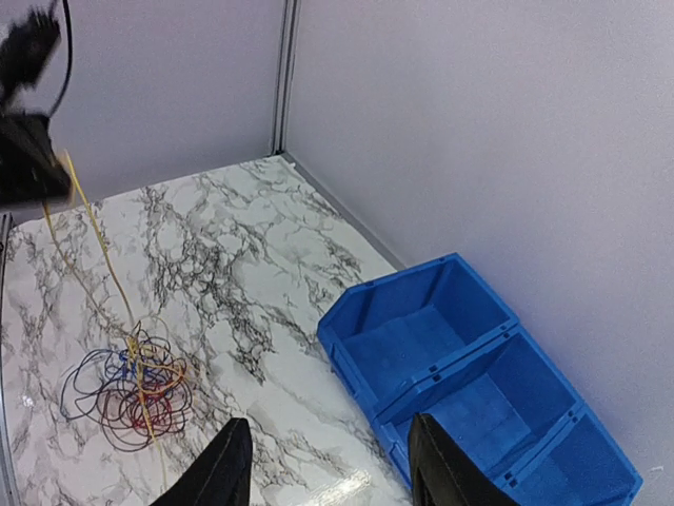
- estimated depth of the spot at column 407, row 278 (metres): 0.506
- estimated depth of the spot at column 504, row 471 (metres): 0.307
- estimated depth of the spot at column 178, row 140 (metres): 0.808
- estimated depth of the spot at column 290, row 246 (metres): 0.679
